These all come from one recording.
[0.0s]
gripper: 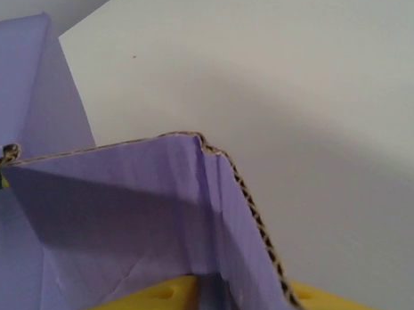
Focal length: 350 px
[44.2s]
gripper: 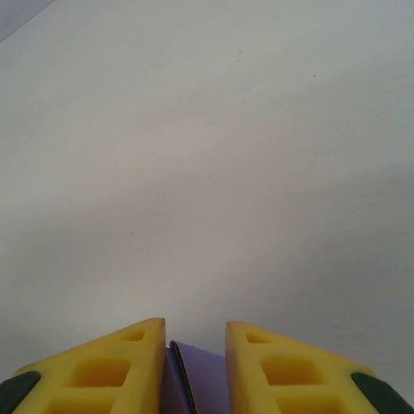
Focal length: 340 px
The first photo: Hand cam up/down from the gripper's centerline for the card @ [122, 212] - Up.
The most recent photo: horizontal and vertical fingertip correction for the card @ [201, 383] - Left: 0.000 m and down: 0.018 m.
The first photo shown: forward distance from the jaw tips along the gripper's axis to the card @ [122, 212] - 0.010 m.
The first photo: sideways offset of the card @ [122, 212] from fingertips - Left: 0.031 m.
